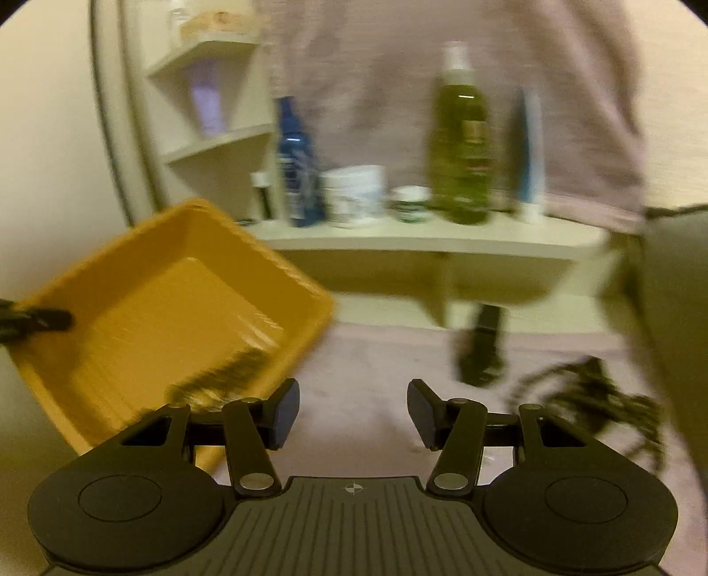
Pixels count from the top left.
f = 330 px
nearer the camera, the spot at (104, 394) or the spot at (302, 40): the spot at (104, 394)
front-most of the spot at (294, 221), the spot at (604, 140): the spot at (604, 140)
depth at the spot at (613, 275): 30.3 centimeters
